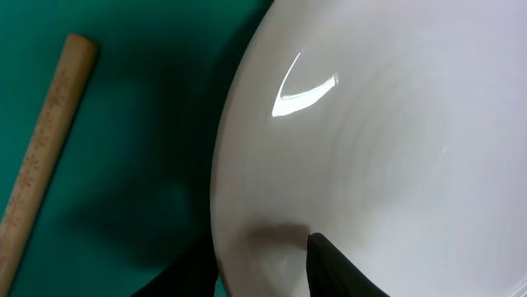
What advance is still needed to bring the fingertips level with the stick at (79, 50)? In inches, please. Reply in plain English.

To be level with the stick at (79, 50), the gripper must still advance 0.4 in.

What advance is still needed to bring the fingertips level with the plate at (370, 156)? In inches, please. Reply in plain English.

To be level with the plate at (370, 156), the gripper must still advance 0.5 in.

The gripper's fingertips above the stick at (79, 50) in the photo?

No.

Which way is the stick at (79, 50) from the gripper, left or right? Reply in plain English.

Horizontally, the stick at (79, 50) is offset from the gripper to the left.

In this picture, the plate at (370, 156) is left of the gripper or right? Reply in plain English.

With respect to the fingers, the plate at (370, 156) is located on the right.

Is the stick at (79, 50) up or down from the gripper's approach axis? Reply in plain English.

For pointing at the stick at (79, 50), the required vertical shift in the end effector's frame is up.

